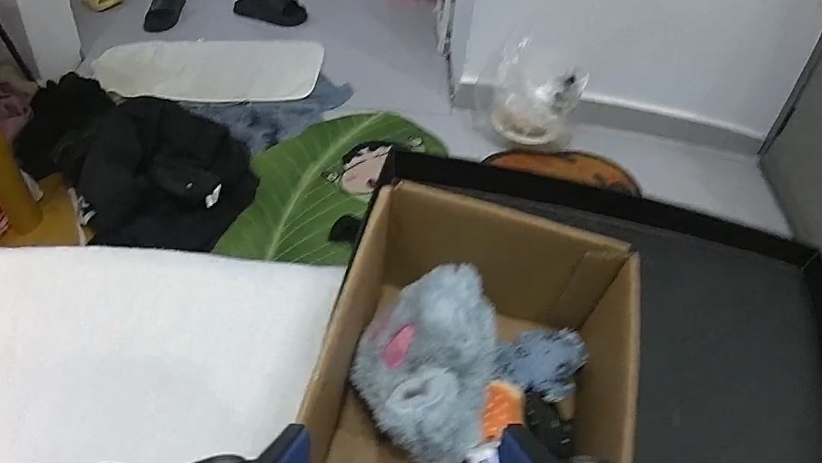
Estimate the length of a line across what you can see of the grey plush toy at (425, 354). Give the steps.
True size: about 9.4 cm
Endpoints: (404, 450), (446, 264)
Apparent size = sqrt((446 - 404)^2 + (450 - 264)^2) = 191 px
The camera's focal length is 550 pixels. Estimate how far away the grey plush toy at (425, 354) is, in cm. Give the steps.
Depth = focal length * true size / apparent size = 550 * 9.4 / 191 = 27.1 cm
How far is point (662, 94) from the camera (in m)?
1.159
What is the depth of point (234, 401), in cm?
32.2
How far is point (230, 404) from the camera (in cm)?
32.1
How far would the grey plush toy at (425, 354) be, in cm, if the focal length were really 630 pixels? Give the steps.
Depth = focal length * true size / apparent size = 630 * 9.4 / 191 = 31.0 cm
